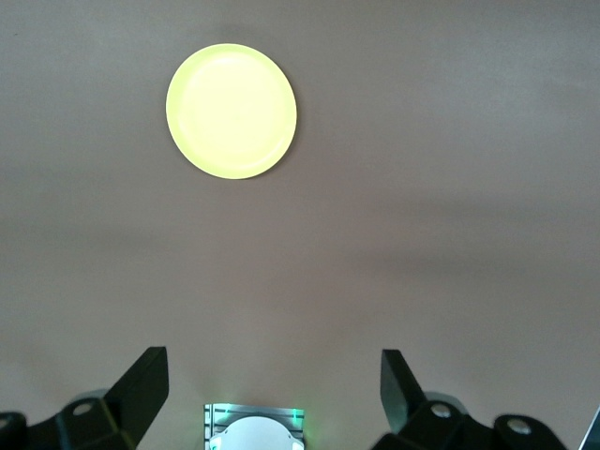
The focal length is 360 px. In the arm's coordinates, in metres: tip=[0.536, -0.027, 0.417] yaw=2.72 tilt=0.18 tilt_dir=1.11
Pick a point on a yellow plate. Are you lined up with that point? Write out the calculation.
Yellow plate: pixel (230, 96)
Spot straight below the gripper: (294, 186)
Offset right in the picture ~ -0.089 m
Offset up in the picture ~ 0.135 m
Picture right, in the arm's axes = (cos(yaw), sin(yaw)) = (cos(2.72), sin(2.72)) = (-0.912, 0.409)
Picture up, in the arm's axes = (-sin(yaw), cos(yaw)) = (-0.409, -0.912)
Move = offset right * picture right + offset up * picture up = -0.089 * (-0.912, 0.409) + 0.135 * (-0.409, -0.912) = (0.026, -0.160) m
Target = tip + move = (0.536, -0.027) + (0.026, -0.160) = (0.562, -0.187) m
Length of the move = sqrt(0.026**2 + (-0.160)**2) = 0.162 m
Lined up (within 0.02 m)? 0.162 >= 0.02, so no
